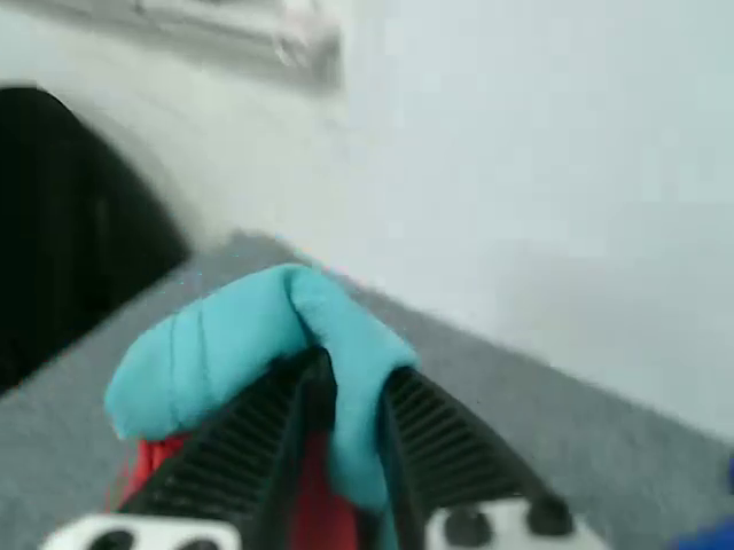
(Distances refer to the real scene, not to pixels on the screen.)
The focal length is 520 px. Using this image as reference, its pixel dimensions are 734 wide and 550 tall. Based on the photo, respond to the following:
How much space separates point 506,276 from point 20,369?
0.517 metres

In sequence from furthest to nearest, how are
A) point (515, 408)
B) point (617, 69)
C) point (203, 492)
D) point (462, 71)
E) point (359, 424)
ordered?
point (515, 408)
point (462, 71)
point (617, 69)
point (359, 424)
point (203, 492)

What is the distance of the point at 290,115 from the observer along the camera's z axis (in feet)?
1.706

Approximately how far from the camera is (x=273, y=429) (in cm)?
10.1

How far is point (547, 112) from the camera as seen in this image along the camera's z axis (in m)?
0.393

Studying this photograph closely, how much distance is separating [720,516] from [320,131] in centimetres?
48.4

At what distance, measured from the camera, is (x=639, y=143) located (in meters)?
0.371

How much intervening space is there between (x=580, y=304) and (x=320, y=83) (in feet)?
1.019

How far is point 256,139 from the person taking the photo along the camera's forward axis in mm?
562

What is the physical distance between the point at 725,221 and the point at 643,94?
10.8 centimetres

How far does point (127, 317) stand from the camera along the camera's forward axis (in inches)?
21.06

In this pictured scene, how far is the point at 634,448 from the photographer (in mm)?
459

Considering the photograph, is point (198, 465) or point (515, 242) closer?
point (198, 465)

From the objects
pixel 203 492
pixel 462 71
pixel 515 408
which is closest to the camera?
pixel 203 492

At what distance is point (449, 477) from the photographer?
0.284 feet

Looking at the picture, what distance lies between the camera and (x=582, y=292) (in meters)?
0.454

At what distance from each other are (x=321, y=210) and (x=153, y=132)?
252 mm

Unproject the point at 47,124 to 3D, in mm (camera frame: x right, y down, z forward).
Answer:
(-407, -195, 665)

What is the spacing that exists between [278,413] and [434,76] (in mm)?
381

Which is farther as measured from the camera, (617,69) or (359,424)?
(617,69)

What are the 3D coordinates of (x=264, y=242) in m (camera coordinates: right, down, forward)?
(-0.127, -0.043, 0.647)

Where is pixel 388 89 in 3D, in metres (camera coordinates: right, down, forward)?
(0.020, -0.163, 0.452)

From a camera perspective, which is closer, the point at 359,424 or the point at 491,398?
the point at 359,424
